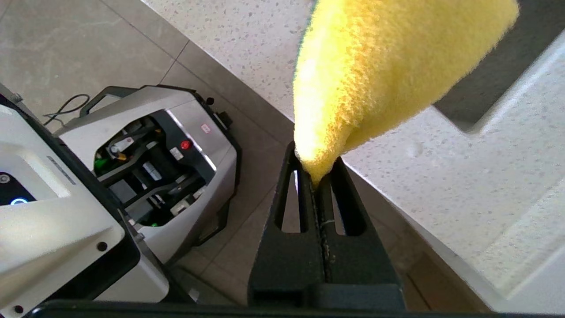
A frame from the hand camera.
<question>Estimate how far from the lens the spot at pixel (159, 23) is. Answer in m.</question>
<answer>It's roughly 1.149 meters from the lens.</answer>
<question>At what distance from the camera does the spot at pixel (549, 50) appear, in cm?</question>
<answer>I'd estimate 27.5 centimeters.</answer>
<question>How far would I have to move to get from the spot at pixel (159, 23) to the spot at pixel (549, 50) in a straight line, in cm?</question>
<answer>124.6 centimeters</answer>
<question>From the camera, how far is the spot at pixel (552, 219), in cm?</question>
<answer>Around 28.4 centimeters.</answer>
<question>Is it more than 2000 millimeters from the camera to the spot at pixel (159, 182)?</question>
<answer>no</answer>
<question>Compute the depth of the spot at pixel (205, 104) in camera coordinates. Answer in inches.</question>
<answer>Close to 38.9 inches.</answer>
